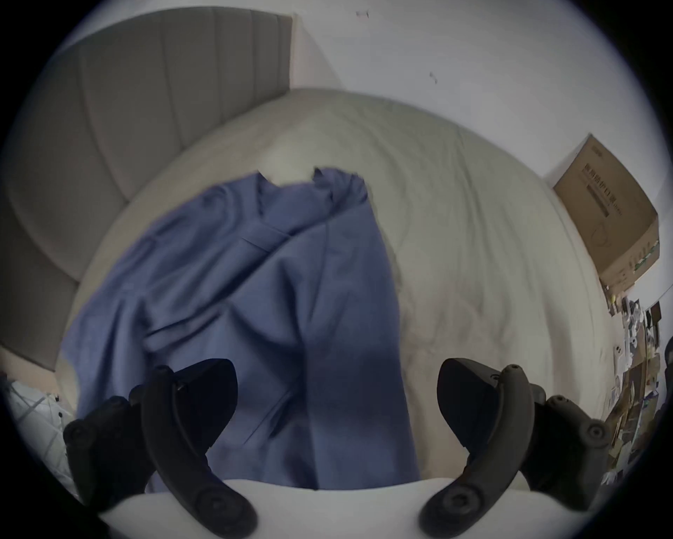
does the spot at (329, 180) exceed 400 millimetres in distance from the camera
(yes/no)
No.
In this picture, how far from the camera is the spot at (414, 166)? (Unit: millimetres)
The depth of the spot at (414, 166) is 303 millimetres.
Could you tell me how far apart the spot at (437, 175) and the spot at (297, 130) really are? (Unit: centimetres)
The distance separating the spot at (437, 175) and the spot at (297, 130) is roughly 28.3 centimetres.
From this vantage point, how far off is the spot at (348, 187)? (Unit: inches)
The z-distance from the camera to the spot at (348, 187) is 8.8 inches.
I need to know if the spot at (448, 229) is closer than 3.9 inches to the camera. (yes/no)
No.
